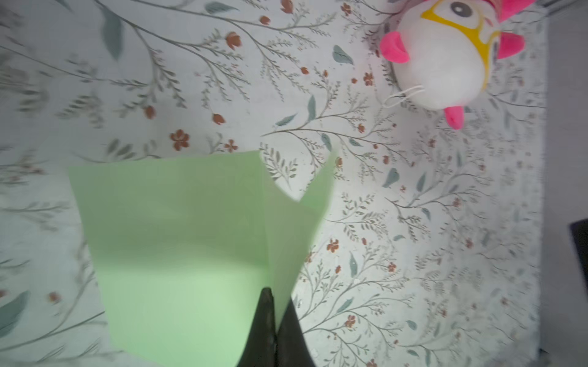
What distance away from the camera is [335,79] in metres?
0.243

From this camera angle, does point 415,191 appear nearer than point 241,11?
No

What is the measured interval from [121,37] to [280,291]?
21.6 cm

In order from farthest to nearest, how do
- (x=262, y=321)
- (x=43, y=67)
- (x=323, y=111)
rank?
1. (x=323, y=111)
2. (x=43, y=67)
3. (x=262, y=321)

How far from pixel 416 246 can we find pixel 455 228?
95 mm

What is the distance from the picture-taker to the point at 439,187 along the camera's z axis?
31.7cm

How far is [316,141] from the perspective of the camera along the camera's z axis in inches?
9.25

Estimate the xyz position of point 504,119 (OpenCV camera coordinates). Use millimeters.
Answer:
(423, -109, 381)

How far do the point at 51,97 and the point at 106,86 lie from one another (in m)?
0.036

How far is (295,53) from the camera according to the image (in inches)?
8.82

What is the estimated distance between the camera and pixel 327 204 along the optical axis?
242mm

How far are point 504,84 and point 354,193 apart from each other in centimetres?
39.1

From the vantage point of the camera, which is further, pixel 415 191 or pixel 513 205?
pixel 513 205

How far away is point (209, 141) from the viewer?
0.193 meters

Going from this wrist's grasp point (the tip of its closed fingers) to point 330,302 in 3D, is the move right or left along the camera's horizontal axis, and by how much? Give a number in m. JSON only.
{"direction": "right", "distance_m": 0.065}

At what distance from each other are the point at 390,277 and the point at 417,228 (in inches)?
3.13

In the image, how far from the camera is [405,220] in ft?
0.955

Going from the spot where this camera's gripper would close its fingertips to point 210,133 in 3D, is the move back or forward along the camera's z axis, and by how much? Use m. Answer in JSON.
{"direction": "forward", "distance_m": 0.099}

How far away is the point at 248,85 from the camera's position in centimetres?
20.6

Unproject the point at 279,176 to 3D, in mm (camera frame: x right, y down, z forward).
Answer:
(2, -6, 219)

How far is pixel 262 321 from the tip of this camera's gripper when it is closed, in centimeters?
2.4

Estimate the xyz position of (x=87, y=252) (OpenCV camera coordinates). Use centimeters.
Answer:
(-14.8, 5.2, 16.2)

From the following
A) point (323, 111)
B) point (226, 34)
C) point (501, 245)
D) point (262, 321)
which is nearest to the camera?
point (262, 321)

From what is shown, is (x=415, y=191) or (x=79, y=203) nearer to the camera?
(x=79, y=203)

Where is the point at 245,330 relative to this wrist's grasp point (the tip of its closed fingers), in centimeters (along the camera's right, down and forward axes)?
(-2.6, 6.9, 8.3)

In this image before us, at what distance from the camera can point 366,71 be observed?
260 millimetres

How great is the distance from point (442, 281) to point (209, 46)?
0.441 metres
